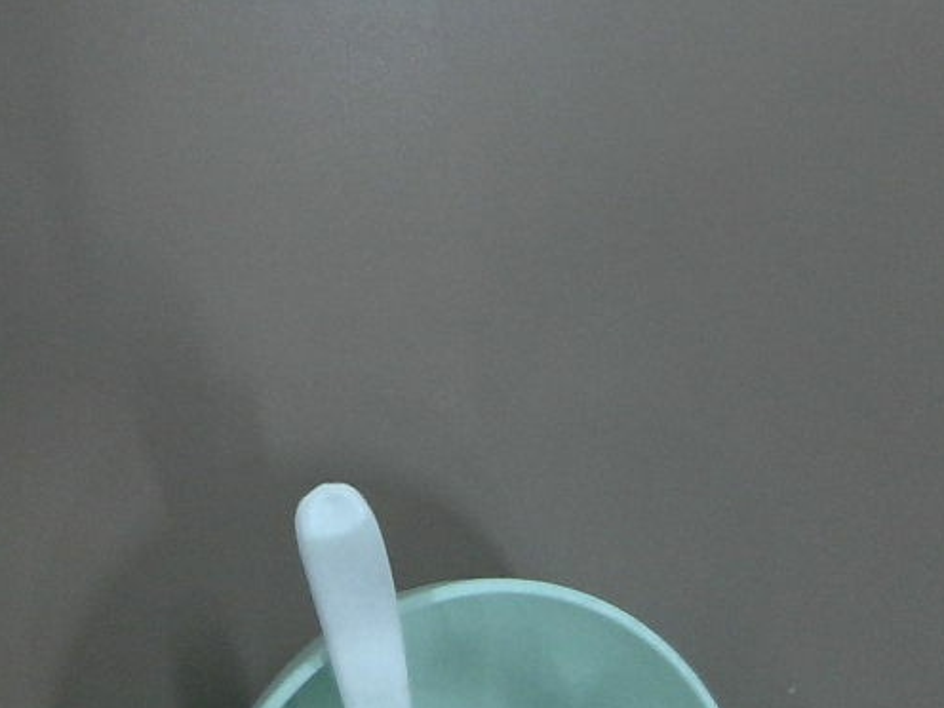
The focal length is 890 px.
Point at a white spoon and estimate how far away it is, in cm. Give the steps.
Position in the image: (341, 547)
Edge pixels: (320, 618), (395, 597)
Apparent size = sqrt((395 - 320)^2 + (618 - 597)^2) = 78 px
Actual size: about 1.8 cm
Distance = focal length * actual size / apparent size = 890 * 1.8 / 78 = 20.5 cm
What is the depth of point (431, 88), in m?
0.274
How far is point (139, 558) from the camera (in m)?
0.234
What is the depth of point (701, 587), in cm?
27.5
